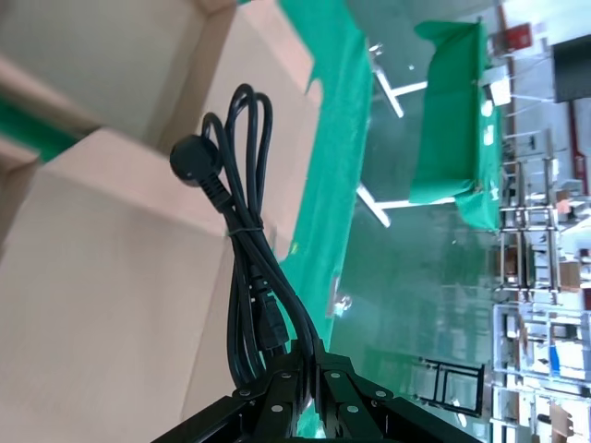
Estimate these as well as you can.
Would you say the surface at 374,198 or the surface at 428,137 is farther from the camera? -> The surface at 374,198
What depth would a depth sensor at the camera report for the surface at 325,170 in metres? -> Roughly 0.66 metres
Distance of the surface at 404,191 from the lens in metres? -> Roughly 2.68 metres
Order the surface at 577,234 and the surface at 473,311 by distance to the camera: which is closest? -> The surface at 473,311
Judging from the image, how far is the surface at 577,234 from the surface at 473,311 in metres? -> Roughly 1.95 metres
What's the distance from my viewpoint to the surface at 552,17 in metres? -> Roughly 5.44 metres
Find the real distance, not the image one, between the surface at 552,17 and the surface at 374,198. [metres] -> Roughly 5.55 metres
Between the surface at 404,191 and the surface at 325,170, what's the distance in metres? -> Roughly 2.16 metres
